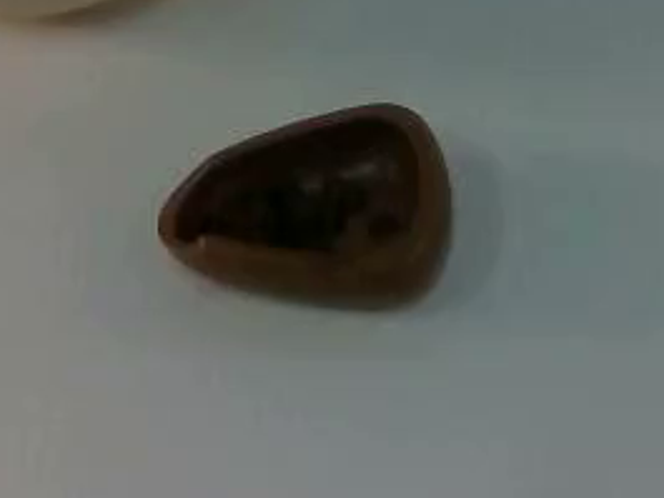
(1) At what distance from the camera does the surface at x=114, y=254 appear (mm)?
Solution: Somewhere near 521 mm.
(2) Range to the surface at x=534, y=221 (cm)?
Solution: It's about 50.0 cm away.
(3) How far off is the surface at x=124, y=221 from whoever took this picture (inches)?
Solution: Its depth is about 20.9 in.
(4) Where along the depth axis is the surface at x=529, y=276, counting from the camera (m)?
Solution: 0.486 m or so.
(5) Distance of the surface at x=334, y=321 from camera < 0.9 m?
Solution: Yes
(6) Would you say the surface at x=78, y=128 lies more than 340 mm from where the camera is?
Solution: Yes
